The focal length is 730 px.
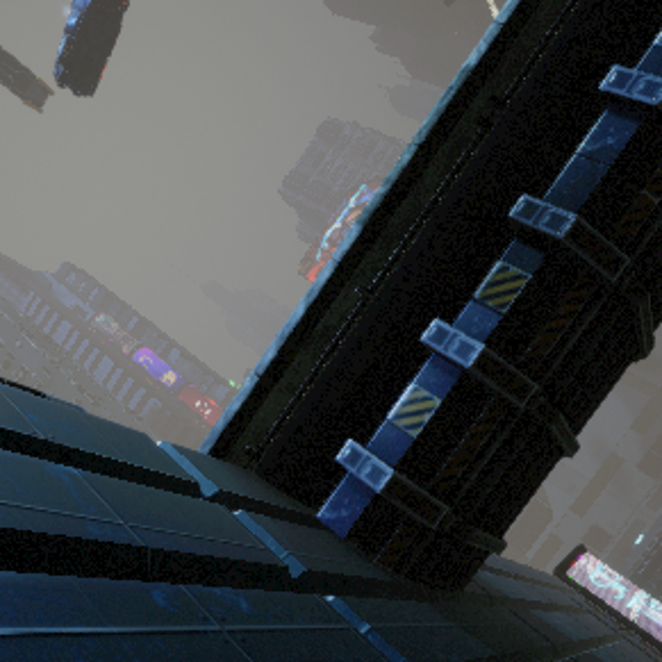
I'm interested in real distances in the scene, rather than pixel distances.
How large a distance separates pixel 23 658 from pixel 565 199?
6046 mm

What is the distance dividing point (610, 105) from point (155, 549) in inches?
224

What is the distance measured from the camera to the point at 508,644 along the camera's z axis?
733 cm

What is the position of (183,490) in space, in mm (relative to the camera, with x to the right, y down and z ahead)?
(-1055, 1135, 4962)

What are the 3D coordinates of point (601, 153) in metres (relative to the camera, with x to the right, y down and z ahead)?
(2.29, -1.50, 6.85)

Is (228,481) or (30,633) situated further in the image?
(228,481)

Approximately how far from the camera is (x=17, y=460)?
3.28 metres

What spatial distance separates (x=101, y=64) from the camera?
25858 millimetres

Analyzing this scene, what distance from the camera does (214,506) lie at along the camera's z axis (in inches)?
192

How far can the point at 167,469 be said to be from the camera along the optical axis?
4942mm

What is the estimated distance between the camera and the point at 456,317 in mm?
6872

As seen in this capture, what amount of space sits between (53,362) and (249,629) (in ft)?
246

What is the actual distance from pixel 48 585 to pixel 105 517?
0.95m

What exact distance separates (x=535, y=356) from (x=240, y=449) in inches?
113

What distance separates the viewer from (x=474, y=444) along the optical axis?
671 centimetres

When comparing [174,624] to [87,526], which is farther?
[87,526]

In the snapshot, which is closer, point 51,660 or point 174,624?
point 51,660

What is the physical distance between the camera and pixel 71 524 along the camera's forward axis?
302 cm

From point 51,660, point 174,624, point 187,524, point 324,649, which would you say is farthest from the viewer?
point 187,524

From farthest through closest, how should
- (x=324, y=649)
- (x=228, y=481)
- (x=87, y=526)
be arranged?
(x=228, y=481) → (x=324, y=649) → (x=87, y=526)

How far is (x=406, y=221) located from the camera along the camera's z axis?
743 centimetres

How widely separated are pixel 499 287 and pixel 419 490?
193 cm

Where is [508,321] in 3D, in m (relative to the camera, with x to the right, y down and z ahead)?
(1.54, -0.05, 6.85)
